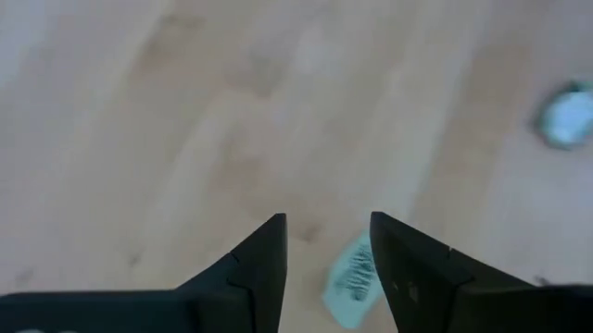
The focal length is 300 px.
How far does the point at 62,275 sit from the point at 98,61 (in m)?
0.119

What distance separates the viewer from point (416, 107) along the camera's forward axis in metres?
0.198

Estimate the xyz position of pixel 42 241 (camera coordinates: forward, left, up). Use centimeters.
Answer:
(15.6, 13.5, -3.8)

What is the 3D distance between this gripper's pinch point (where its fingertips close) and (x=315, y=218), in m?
0.071

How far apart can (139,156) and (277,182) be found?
0.260 ft

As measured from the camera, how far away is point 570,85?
0.720 feet

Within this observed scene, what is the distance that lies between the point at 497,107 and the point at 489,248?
0.318 feet

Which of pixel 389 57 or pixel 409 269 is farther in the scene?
pixel 389 57

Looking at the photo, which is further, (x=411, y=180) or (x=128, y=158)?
(x=411, y=180)

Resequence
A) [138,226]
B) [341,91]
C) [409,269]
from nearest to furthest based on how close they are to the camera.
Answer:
[409,269] < [138,226] < [341,91]

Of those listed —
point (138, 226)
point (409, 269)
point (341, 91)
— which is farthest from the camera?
point (341, 91)

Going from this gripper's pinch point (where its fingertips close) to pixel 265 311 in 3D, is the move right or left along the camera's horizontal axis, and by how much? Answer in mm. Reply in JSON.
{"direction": "left", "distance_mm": 18}

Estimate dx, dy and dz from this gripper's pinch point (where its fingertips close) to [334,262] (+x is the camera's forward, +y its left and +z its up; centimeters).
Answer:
(6.9, -1.1, -3.6)

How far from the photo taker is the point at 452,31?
0.209 m

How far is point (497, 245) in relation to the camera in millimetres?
196

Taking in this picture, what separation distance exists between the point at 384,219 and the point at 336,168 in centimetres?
8.9

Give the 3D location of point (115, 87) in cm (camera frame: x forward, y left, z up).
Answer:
(17.0, 10.5, 4.7)

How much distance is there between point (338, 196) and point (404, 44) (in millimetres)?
113

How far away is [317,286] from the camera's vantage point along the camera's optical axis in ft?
0.576

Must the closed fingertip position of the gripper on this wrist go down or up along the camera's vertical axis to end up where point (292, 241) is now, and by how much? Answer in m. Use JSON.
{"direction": "down", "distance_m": 0.023}

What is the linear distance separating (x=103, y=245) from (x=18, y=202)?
4.9 cm

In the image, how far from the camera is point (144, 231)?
0.539 feet

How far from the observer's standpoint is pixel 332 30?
195 millimetres

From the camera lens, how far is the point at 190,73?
0.177 metres

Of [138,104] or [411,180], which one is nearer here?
[138,104]

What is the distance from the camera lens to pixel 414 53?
20.2 cm

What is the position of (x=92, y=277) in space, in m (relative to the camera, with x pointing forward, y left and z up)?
(0.158, 0.110, -0.058)
